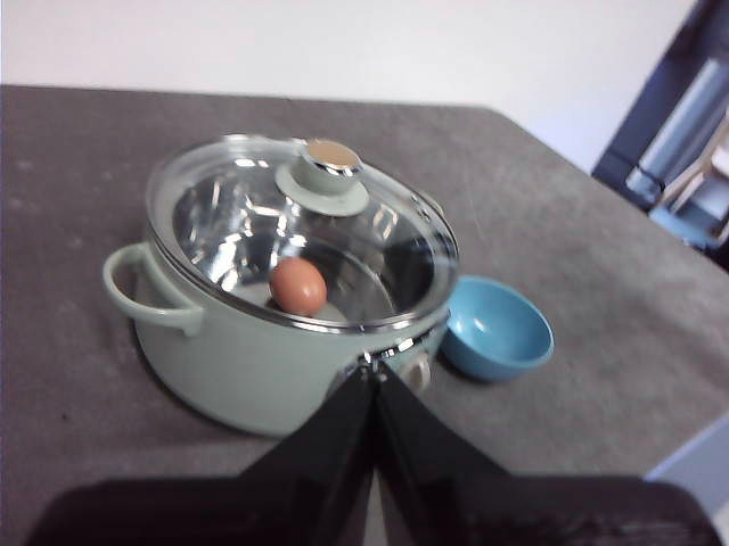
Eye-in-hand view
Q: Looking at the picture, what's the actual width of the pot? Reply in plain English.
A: For the pot, the width is 0.215 metres.
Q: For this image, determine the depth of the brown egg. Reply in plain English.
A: The range from the camera to the brown egg is 0.413 metres.
